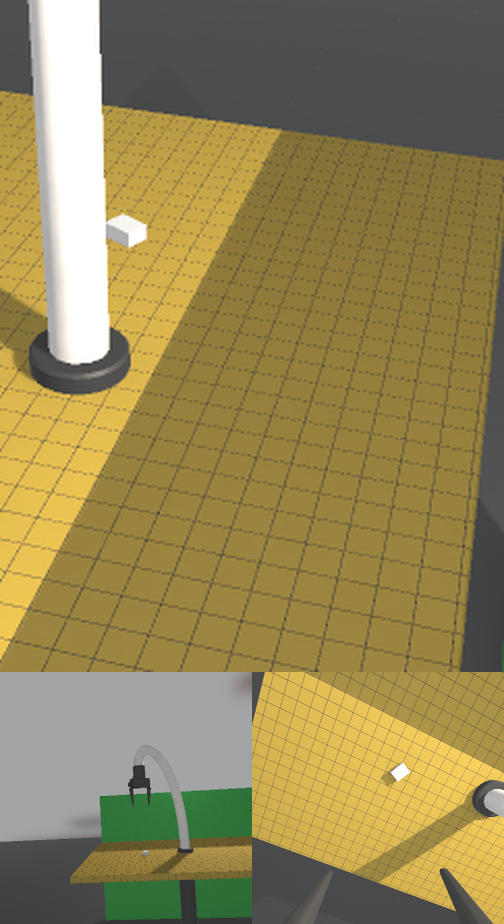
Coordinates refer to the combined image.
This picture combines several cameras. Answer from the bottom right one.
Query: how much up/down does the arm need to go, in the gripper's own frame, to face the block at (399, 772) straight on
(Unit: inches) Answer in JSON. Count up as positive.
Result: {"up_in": 2.2}
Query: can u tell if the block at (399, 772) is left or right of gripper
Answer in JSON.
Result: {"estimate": "right"}
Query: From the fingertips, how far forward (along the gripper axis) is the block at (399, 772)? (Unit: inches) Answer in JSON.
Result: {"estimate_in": 10.3}
